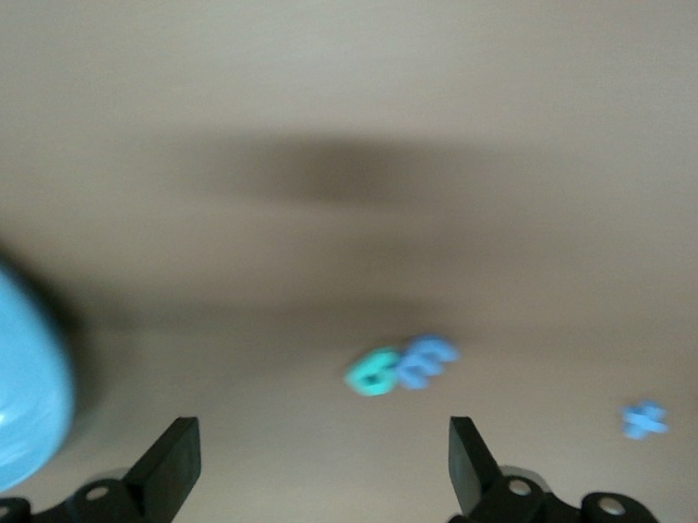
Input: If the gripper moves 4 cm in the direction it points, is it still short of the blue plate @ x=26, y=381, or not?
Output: Yes.
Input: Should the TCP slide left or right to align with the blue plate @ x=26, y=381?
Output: Left.
